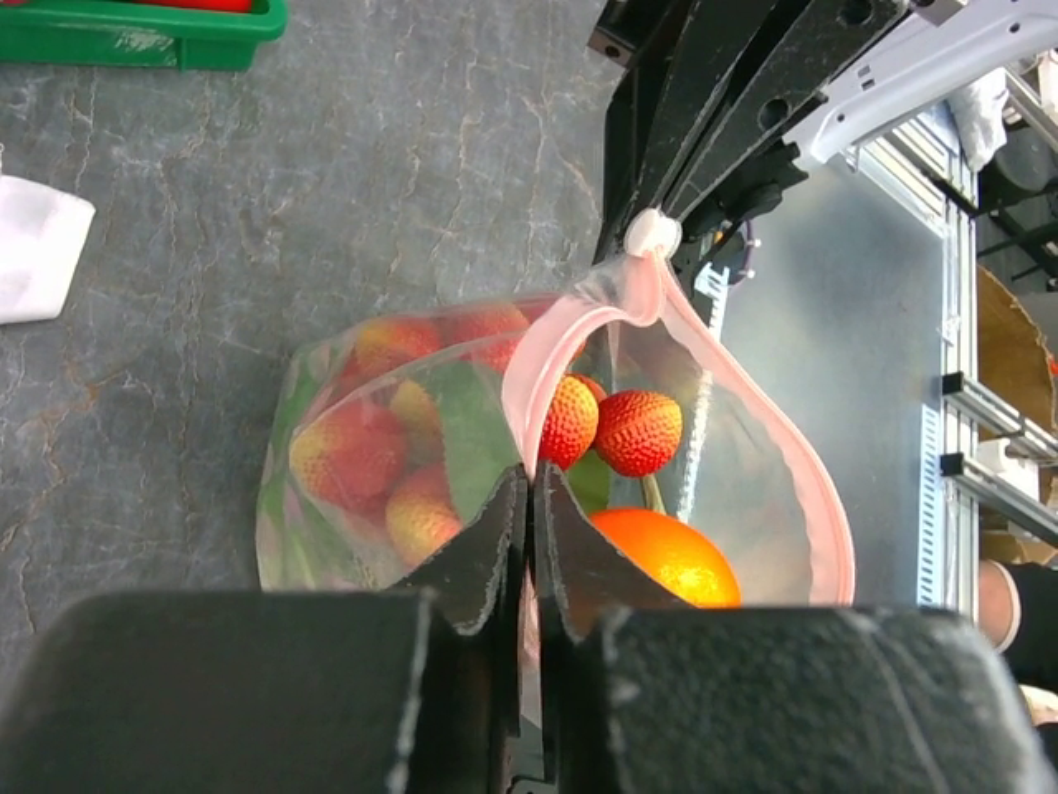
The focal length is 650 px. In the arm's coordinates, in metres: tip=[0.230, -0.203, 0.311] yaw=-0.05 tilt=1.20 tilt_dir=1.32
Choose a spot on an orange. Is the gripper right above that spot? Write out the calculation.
Orange: at (670, 554)
Spot straight below the gripper: (315, 545)
Offset right in the image: about 0.077 m
Offset up in the image: about -0.014 m
Image right, in the arm's axes = (cos(yaw), sin(yaw)) = (cos(-0.05), sin(-0.05)) = (0.999, -0.050)
Image up, in the arm's axes = (-sin(yaw), cos(yaw)) = (0.050, 0.999)
Move = offset right * image right + offset up * image up = 0.077 * (0.999, -0.050) + (-0.014) * (0.050, 0.999) = (0.076, -0.018) m
Target = tip + move = (0.230, -0.203) + (0.076, -0.018) = (0.306, -0.221) m
Distance to move = sqrt(0.076^2 + (-0.018)^2) = 0.078 m
Lined up (within 0.02 m)? 0.078 >= 0.02, so no
